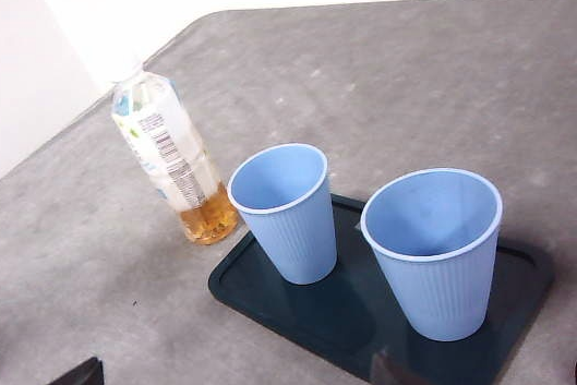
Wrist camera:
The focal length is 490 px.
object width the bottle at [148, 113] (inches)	2.4
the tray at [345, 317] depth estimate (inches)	15.9
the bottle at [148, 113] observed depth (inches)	16.2
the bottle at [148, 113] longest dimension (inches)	7.4
